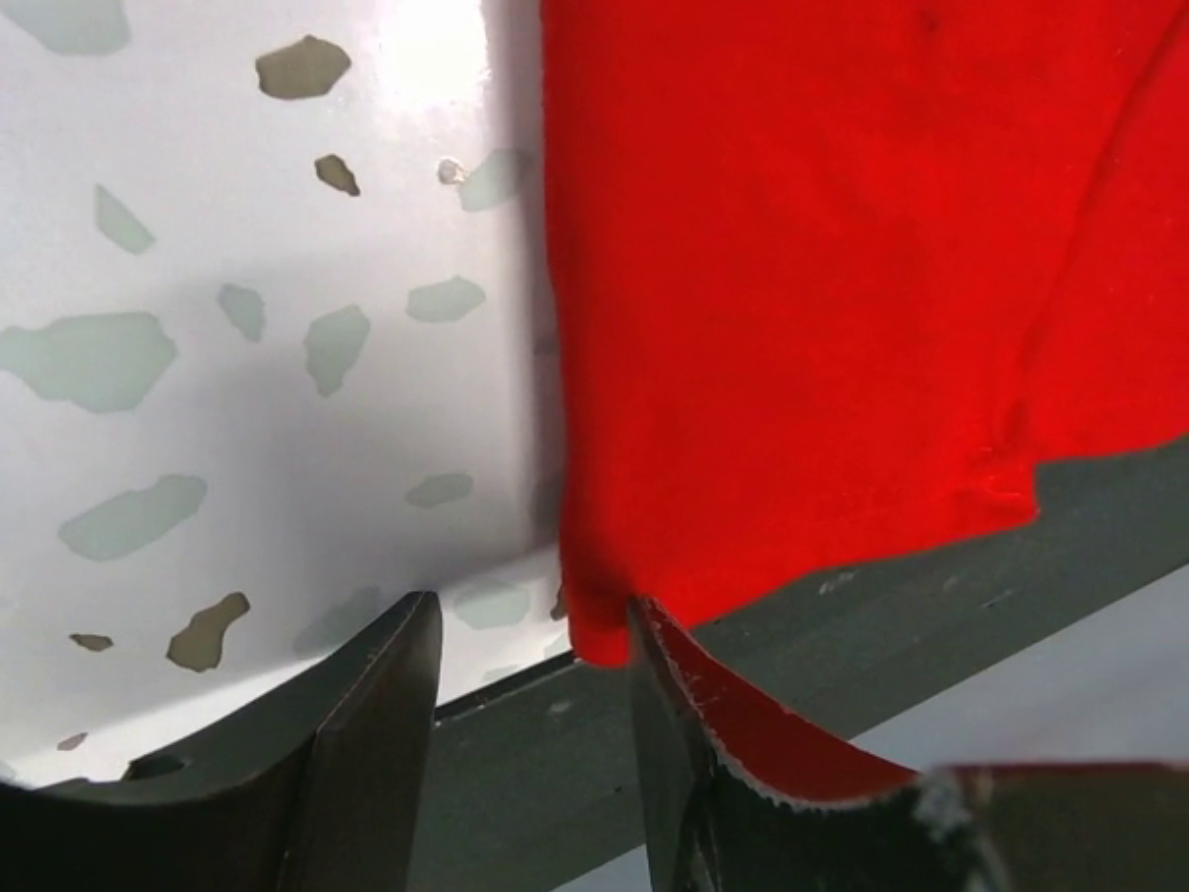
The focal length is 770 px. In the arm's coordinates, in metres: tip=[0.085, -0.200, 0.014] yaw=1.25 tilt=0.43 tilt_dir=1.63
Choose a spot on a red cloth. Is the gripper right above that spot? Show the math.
Red cloth: pixel (867, 240)
Spot straight below the gripper: (513, 570)
Error right in the picture ≈ 0.064 m
Error up in the picture ≈ 0.062 m
Picture right, in the arm's axes = (cos(yaw), sin(yaw)) = (cos(1.25), sin(1.25)) = (0.315, 0.949)
Picture up, in the arm's axes = (-sin(yaw), cos(yaw)) = (-0.949, 0.315)
Move = error right · picture right + error up · picture up = 0.064 · (0.315, 0.949) + 0.062 · (-0.949, 0.315) = (-0.039, 0.080) m
New position = tip + move = (0.085, -0.200) + (-0.039, 0.080) = (0.046, -0.120) m
Length of the move = √((-0.039)² + 0.080²) = 0.089 m
Lined up (within 0.02 m)? 0.089 ≥ 0.02, so no
